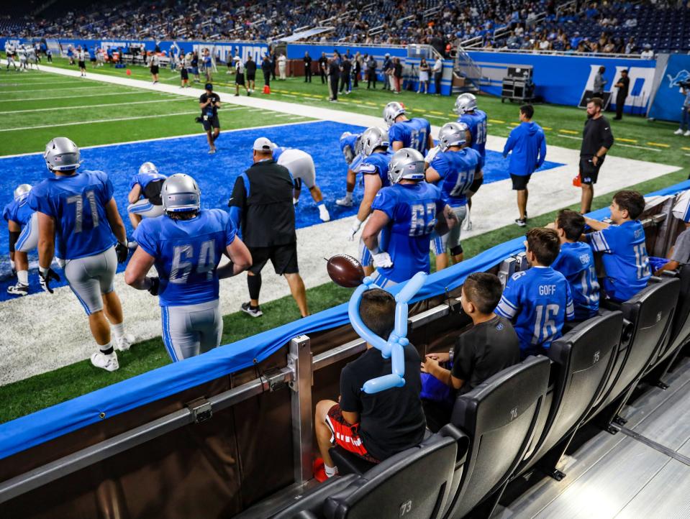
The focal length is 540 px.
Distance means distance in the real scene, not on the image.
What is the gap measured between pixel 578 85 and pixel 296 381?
23432 millimetres

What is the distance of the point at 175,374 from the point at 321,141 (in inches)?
506

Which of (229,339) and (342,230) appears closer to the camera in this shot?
(229,339)

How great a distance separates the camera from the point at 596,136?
8.48 m

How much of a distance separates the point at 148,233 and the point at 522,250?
2.72 metres

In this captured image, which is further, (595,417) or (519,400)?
(595,417)

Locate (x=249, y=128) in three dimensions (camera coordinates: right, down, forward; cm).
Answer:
(-295, -405, 1652)

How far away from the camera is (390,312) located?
2.46 meters

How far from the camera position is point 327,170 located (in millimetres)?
11961

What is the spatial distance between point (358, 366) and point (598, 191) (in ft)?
32.5

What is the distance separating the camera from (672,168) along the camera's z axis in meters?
12.6

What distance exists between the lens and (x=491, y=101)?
23266mm

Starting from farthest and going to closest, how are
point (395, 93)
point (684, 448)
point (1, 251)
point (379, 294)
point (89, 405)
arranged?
point (395, 93) → point (1, 251) → point (684, 448) → point (379, 294) → point (89, 405)

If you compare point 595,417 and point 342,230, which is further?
point 342,230

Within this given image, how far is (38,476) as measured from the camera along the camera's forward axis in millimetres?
1975

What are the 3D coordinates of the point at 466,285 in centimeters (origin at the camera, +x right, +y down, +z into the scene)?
(69, 15, 305)

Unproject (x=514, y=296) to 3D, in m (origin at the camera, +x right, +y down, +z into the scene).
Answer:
(1.10, 0.24, 3.46)

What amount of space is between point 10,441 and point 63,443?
21cm

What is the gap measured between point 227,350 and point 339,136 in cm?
1337

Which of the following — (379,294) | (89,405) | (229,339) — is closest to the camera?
(89,405)

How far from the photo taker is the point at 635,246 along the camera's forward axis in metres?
4.41

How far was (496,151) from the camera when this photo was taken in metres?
14.0

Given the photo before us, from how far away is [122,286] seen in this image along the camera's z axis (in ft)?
21.9
